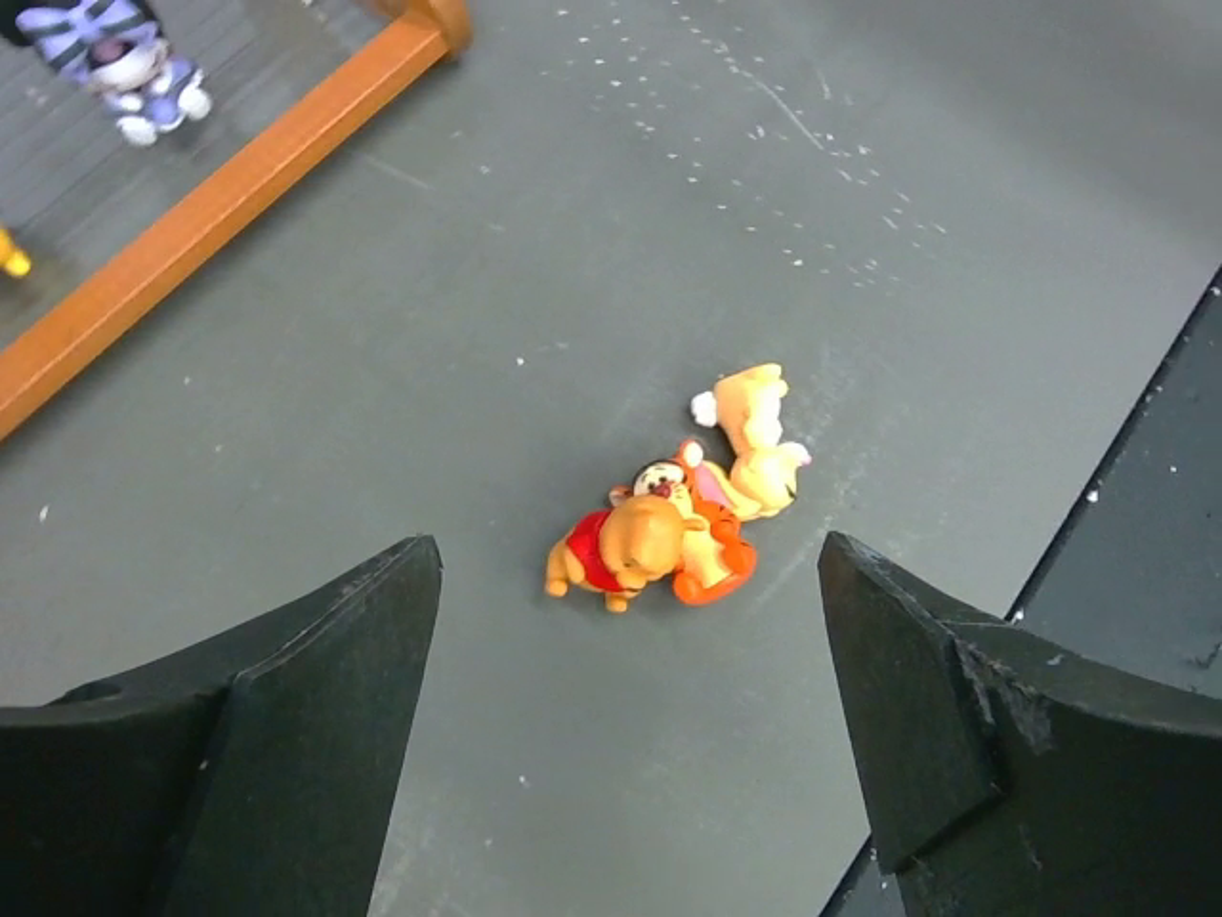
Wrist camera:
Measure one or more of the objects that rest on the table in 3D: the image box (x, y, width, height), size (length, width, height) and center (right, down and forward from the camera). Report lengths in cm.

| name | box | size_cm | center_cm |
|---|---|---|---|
| Winnie the Pooh figurine | [544, 493, 164, 120] | [4.4, 3.0, 4.5] | [0.2, 3.0, 23.5] |
| yellow toy figurine | [691, 363, 120, 159] | [4.8, 3.1, 2.4] | [4.7, -0.3, 25.4] |

